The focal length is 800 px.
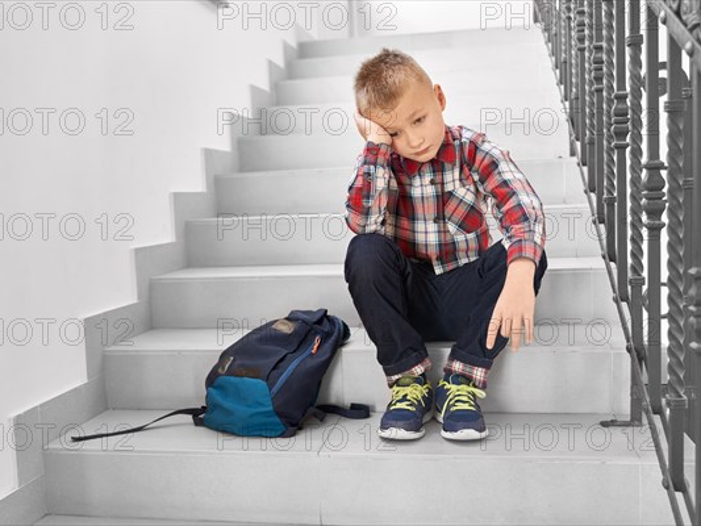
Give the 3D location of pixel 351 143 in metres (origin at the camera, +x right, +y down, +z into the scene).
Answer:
(0.00, -0.42, 2.82)

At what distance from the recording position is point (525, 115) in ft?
9.57

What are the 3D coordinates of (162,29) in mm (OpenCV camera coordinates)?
(-592, -735, 2524)

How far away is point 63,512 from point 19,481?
0.12 metres

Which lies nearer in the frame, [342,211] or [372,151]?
[372,151]

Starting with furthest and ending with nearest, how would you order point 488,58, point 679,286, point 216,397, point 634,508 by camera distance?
1. point 488,58
2. point 216,397
3. point 634,508
4. point 679,286

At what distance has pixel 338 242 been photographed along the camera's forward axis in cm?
226

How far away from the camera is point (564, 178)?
235cm

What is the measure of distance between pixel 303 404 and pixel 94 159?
0.86 meters

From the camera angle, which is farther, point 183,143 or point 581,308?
point 183,143

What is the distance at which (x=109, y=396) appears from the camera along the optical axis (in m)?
1.91

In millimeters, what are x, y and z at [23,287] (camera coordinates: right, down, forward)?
(-688, 51, 1683)

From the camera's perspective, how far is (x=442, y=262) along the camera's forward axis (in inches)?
70.6

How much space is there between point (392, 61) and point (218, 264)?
1.01m

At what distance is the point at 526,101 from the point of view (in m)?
3.02

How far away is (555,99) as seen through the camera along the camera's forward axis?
295 centimetres

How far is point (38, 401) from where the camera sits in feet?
5.56

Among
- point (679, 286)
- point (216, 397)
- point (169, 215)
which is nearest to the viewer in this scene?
point (679, 286)

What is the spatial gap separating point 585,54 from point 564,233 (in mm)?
466

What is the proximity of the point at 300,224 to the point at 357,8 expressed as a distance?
3227 millimetres

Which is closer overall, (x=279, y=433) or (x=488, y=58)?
(x=279, y=433)

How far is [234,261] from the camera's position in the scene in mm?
2359

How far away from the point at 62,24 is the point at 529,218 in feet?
3.87
